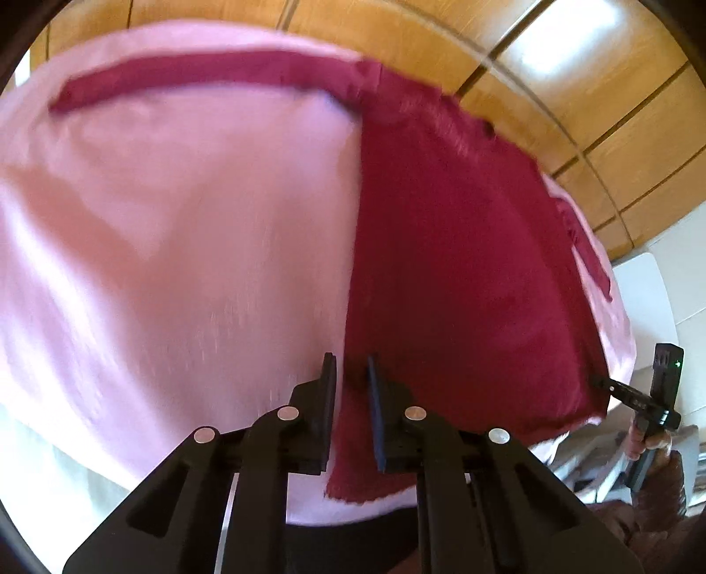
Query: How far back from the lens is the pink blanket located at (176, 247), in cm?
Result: 12.1cm or so.
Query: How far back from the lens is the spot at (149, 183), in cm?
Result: 12.4cm or so.
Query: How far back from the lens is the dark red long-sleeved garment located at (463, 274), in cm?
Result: 16.6cm or so.
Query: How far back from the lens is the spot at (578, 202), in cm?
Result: 62.0cm or so.
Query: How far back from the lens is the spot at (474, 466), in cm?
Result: 5.9cm or so.
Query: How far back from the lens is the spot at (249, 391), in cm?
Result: 10.8cm or so.
